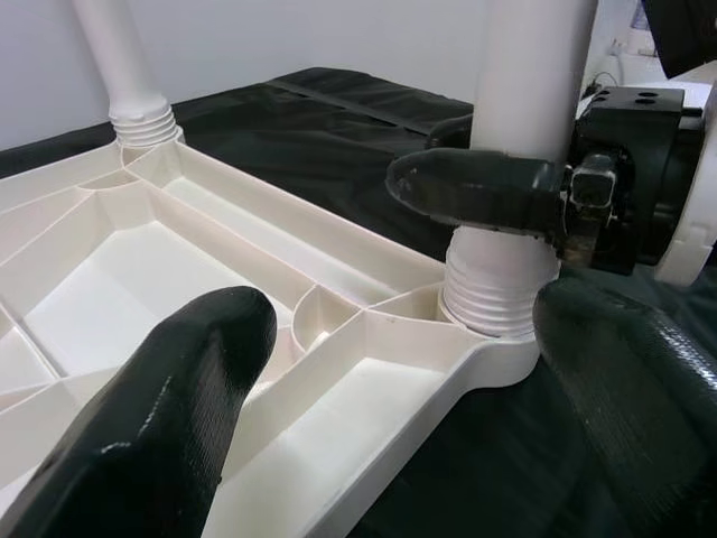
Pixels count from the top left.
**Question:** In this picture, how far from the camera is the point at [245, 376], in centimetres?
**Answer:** about 8.9 centimetres

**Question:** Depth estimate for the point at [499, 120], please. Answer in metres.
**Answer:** about 0.164 metres

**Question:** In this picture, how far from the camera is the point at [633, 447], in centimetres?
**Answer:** about 6.9 centimetres

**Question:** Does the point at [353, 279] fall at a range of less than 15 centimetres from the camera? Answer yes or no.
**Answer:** no

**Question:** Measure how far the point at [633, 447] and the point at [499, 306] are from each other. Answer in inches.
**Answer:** about 5.2 inches

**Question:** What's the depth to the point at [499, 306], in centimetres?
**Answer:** about 20.0 centimetres

